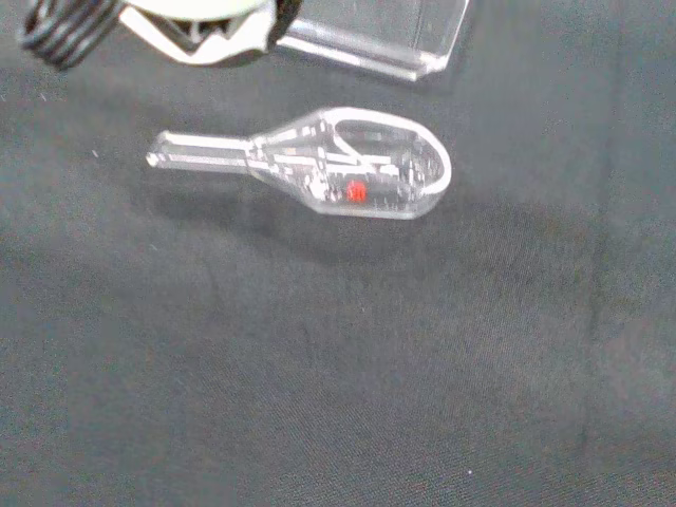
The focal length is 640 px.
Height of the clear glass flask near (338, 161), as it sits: 3 centimeters
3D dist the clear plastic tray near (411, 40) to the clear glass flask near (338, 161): 11 centimeters
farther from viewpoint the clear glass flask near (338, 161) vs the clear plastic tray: the clear plastic tray
